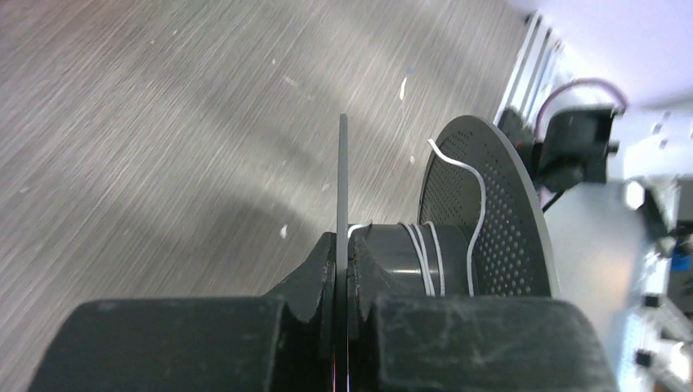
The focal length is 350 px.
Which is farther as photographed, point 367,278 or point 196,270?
point 196,270

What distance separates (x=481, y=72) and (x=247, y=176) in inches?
15.25

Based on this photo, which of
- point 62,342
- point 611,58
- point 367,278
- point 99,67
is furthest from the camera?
point 611,58

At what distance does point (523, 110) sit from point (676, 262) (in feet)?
1.963

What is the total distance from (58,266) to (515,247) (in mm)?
302

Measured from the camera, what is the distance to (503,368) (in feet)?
0.099

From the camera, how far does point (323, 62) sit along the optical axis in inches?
15.22

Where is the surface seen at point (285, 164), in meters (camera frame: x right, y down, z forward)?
(-0.061, -0.034, 0.352)

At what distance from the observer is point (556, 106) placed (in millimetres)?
614

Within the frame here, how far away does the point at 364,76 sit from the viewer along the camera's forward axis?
413 millimetres

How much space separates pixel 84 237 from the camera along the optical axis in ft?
0.869

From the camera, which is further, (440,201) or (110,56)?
(110,56)

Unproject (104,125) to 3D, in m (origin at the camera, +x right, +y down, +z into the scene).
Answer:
(-0.193, -0.058, 0.279)

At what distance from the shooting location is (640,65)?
602mm

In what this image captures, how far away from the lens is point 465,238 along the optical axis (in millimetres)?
171

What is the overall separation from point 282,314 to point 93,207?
29.9 cm

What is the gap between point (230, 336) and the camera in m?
0.032
